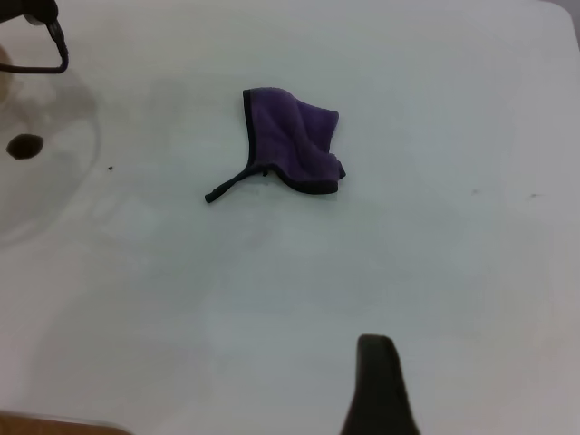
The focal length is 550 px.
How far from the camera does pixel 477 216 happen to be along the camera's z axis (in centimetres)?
54.5

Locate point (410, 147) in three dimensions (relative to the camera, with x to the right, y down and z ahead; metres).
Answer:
(0.133, -0.080, 0.586)

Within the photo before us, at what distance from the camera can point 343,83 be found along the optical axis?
63.0 centimetres

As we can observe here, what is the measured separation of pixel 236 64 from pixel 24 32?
25.7 cm

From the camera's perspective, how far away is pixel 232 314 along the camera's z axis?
48.9cm

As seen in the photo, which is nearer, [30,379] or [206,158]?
[30,379]

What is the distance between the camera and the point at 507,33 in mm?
677

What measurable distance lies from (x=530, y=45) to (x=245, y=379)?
518mm

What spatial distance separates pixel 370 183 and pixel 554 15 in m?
0.36

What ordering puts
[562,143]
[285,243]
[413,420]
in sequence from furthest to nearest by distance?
[562,143], [285,243], [413,420]

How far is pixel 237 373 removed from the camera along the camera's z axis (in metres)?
0.46

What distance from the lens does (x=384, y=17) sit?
68.7 cm

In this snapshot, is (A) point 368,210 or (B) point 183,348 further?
(A) point 368,210

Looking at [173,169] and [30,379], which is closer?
[30,379]

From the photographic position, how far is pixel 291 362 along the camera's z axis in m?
0.47

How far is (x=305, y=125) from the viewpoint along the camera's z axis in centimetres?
57.8

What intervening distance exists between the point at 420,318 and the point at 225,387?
0.589 feet

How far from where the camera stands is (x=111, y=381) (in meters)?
0.46

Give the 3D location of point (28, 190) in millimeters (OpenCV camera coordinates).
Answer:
(-253, -31, 549)

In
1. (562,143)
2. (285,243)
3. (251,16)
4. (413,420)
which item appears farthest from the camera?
(251,16)

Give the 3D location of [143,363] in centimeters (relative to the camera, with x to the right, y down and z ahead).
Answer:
(-11.9, 11.9, 46.6)

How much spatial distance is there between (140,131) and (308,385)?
12.49 inches

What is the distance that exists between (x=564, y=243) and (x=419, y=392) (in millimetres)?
211
